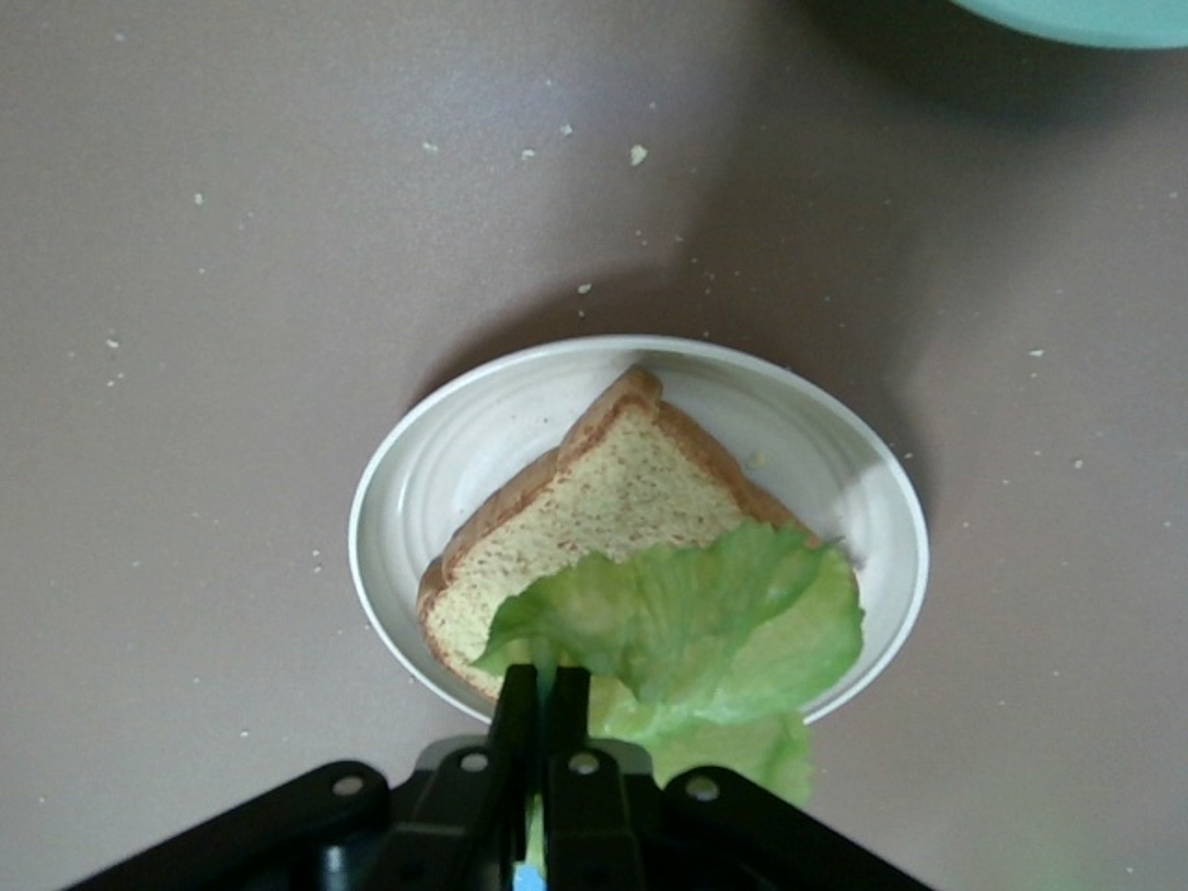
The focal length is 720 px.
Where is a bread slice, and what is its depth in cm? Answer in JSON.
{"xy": [637, 477], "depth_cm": 23.1}
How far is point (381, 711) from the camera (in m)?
0.36
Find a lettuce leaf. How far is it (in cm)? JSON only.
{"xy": [708, 645], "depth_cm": 14.7}
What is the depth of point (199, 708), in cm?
37.1
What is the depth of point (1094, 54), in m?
0.17
